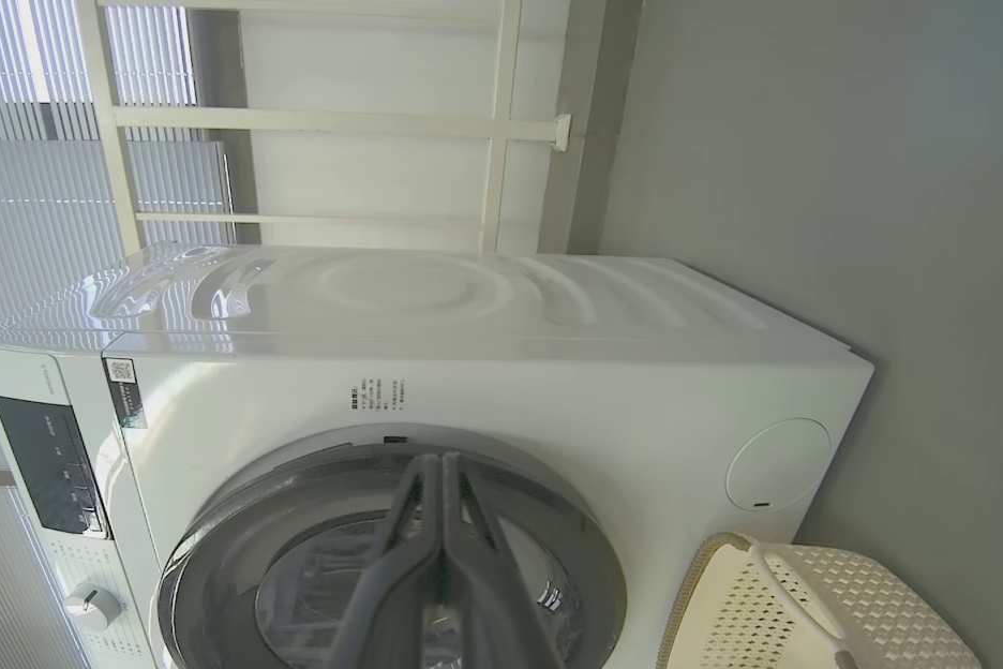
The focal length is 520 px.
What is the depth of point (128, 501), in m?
0.476
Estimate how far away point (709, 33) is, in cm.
74.2
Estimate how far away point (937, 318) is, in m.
0.416
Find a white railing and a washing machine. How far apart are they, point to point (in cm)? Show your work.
White railing: pixel (498, 130), depth ≈ 99.6 cm
Washing machine: pixel (223, 389), depth ≈ 42.9 cm
Offset in the image plane ≈ 58.1 cm
Depth offset = 99.6 - 42.9 = 56.7 cm
Total distance = √(offset in the image plane² + depth offset²) = √(58.1² + 56.7²) = 81.2 cm
